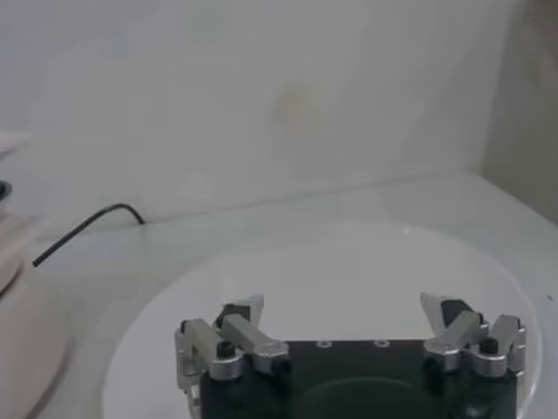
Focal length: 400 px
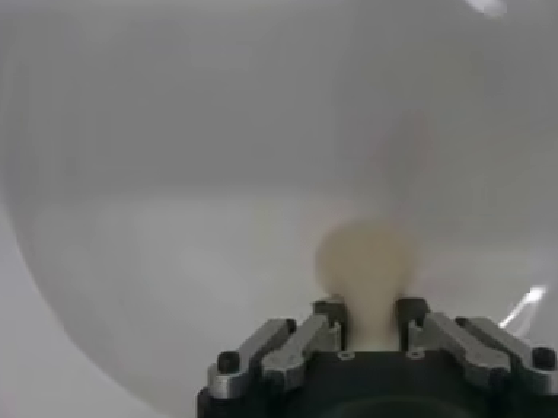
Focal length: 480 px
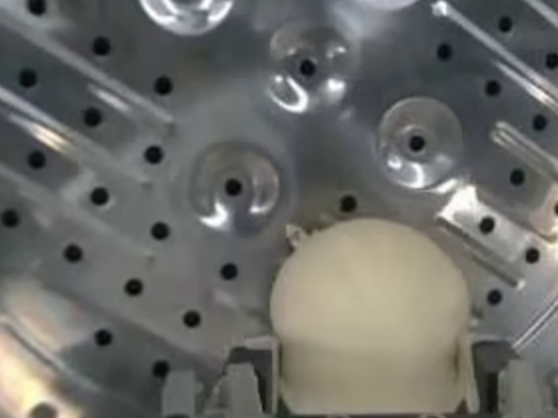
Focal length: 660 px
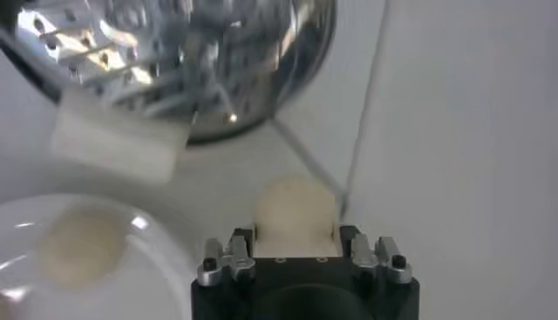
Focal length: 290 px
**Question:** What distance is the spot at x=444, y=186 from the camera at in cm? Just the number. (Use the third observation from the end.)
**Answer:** 27.2

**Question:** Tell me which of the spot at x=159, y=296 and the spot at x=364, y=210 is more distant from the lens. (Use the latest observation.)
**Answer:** spot at x=364, y=210

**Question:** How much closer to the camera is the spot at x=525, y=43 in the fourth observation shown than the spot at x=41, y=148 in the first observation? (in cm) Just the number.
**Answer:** 14.4

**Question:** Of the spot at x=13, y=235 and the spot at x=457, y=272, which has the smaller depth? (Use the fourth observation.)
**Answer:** spot at x=13, y=235

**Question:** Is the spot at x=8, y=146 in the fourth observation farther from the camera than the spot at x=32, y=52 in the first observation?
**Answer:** Nope

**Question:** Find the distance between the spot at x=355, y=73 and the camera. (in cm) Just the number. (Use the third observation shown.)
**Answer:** 24.1

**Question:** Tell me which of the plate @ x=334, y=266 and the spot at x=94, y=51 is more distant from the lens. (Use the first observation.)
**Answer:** spot at x=94, y=51

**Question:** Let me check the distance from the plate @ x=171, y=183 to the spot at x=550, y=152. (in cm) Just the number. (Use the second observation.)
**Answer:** 22.0

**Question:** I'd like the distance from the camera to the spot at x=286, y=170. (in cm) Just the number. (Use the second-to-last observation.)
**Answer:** 24.3

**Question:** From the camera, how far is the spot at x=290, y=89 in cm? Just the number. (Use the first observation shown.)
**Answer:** 57.5

